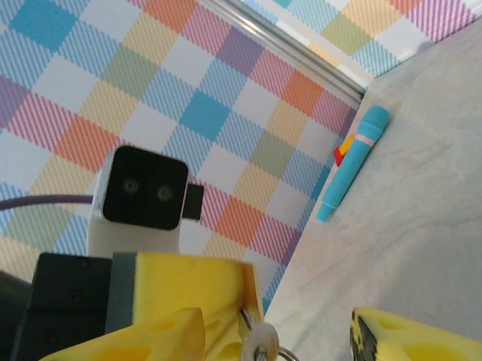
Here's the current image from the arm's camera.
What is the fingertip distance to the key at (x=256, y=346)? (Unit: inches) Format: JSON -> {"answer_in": 0.3}
